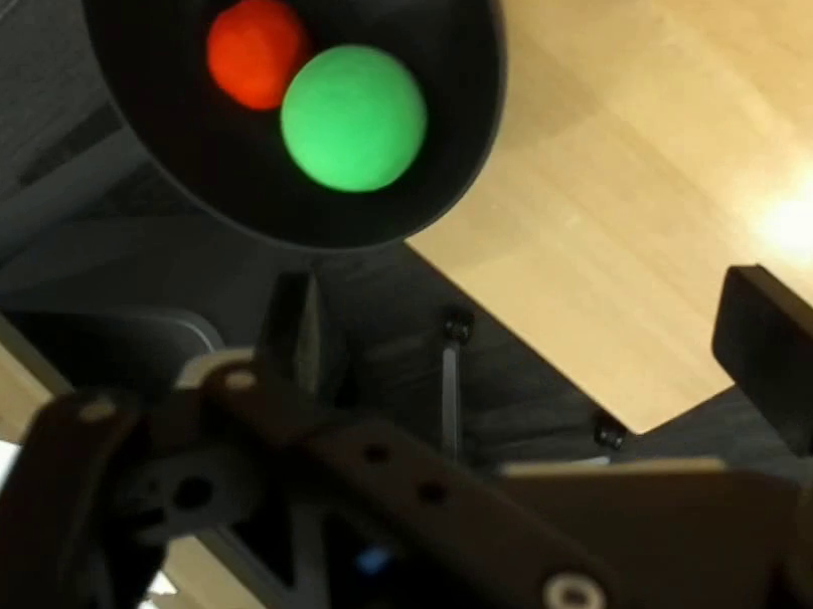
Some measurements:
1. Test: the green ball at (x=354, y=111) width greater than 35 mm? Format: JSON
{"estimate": true}
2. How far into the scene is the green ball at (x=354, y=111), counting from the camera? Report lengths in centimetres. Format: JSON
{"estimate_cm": 27.9}
